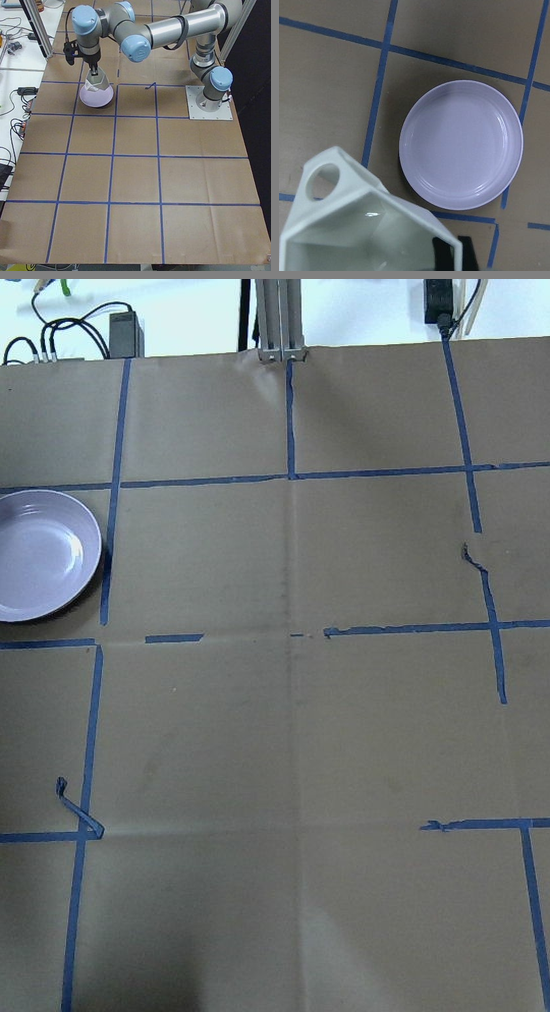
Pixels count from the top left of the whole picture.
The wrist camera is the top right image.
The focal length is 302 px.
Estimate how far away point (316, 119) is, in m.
0.429
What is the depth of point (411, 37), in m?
0.445
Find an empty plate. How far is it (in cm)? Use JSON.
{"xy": [462, 144], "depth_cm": 47.8}
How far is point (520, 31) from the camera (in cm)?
48.4
